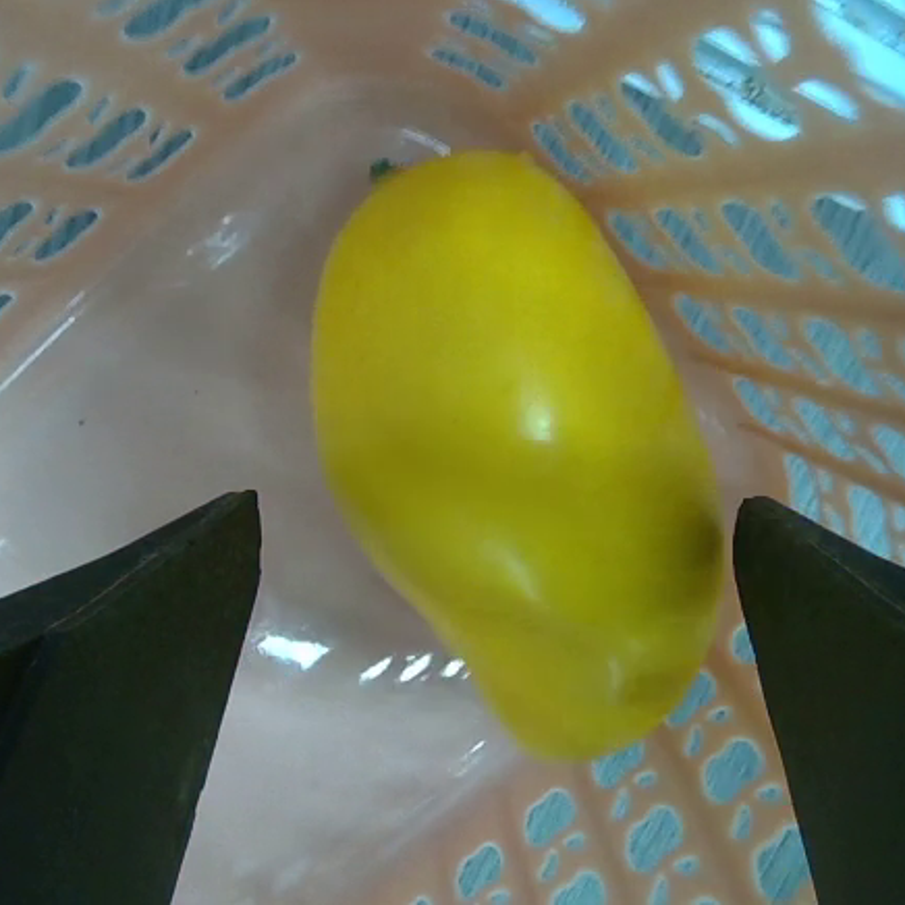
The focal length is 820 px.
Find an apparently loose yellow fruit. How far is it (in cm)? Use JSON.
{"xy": [501, 407], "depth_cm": 12.1}
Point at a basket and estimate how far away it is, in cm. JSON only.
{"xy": [102, 218], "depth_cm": 15.4}
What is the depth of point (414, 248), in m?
0.128
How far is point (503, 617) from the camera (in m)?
0.128
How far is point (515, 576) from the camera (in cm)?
12.4
